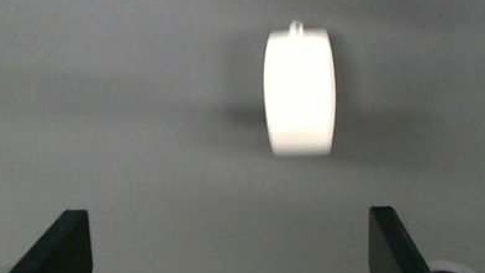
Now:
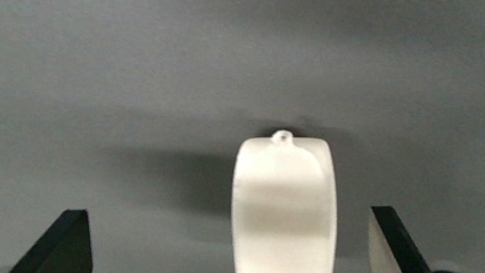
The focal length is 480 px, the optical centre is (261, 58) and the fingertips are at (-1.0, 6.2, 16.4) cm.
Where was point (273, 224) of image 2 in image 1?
[292, 95]
